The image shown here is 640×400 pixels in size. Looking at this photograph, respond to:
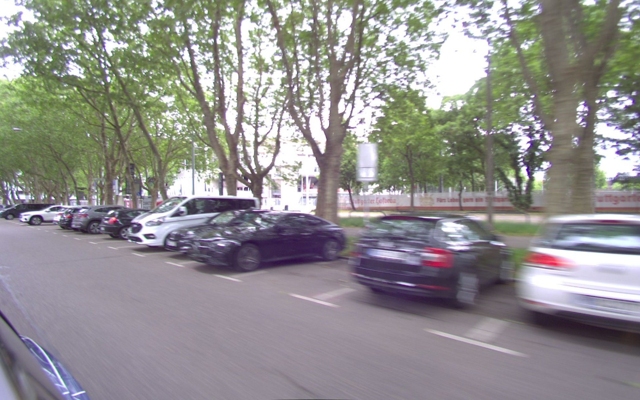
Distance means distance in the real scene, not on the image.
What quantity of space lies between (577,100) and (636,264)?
20.3ft

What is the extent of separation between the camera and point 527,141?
34.0 m

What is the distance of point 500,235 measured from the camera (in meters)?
6.30

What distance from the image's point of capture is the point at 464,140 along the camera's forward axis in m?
40.1

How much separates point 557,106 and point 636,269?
614 centimetres

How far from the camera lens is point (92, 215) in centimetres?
1814

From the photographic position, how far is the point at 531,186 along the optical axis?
3143 centimetres

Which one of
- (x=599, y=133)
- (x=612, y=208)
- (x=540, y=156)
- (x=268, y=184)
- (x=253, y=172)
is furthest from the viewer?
(x=599, y=133)

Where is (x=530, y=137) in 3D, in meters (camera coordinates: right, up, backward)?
(20.07, 5.59, -30.95)

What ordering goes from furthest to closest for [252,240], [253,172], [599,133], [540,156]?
[599,133] > [540,156] > [253,172] > [252,240]

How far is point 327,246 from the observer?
952cm

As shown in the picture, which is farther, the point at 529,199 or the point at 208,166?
the point at 208,166

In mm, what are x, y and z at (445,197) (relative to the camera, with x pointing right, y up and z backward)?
(15734, 165, -40129)

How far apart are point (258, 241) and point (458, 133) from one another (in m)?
30.2

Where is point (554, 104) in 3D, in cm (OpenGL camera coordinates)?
(594, 229, -826)

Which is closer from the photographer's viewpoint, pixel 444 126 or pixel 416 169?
pixel 444 126

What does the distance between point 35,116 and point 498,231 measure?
37.6 meters

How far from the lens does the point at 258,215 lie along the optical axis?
31.6ft

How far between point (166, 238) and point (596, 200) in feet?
112

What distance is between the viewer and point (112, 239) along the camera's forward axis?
14659 mm

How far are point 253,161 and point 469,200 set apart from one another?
25.1 m

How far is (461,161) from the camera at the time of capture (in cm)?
3899

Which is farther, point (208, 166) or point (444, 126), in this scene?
point (208, 166)
